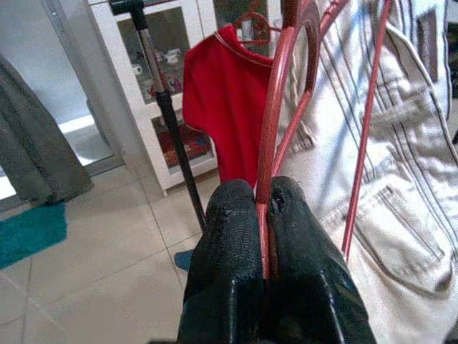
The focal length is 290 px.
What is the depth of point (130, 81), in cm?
106.9
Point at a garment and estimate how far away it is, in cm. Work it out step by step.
Pixel: (226, 77)
Opposite edges: (216, 150), (232, 26)
Span in the image = sqrt((232 - 216)^2 + (150 - 26)^2) = 125 px
Actual span: about 32.2 cm
Depth = focal length * actual span / span in the image = 290 * 32.2 / 125 = 74.7 cm
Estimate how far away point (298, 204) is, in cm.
7.3
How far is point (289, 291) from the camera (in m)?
0.06
